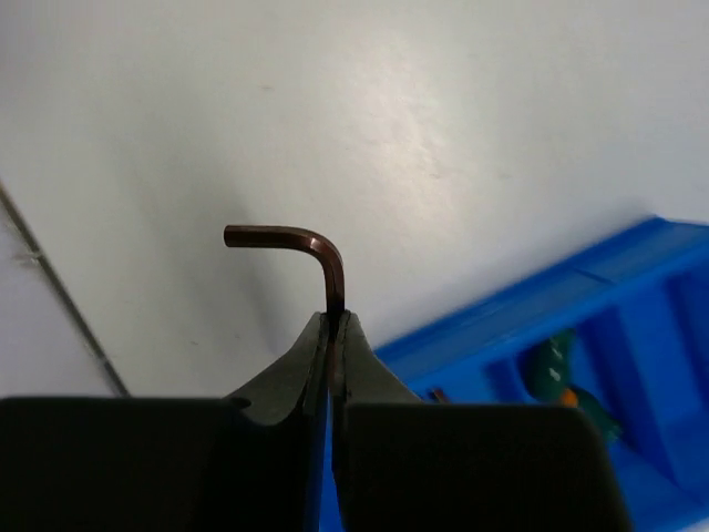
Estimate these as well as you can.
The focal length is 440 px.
How far is pixel (x=124, y=245) to pixel (x=193, y=302) in inches? 2.6
Give me the range from the camera to pixel (x=124, y=245). I need it in inches. 12.7
depth of pixel (x=193, y=302)
I need it in inches. 13.2
